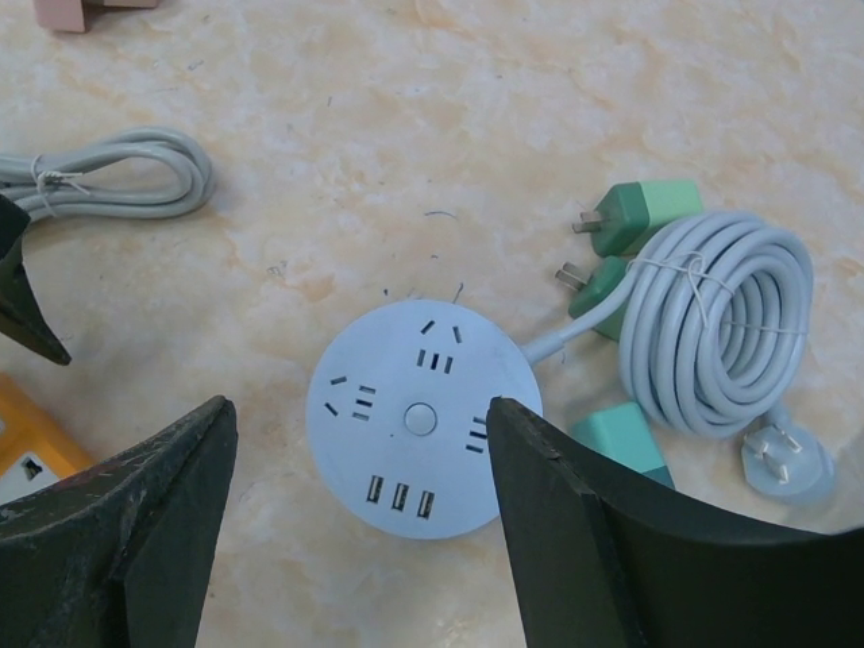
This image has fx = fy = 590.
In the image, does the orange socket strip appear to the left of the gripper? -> yes
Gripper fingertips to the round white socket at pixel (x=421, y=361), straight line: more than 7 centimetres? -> yes
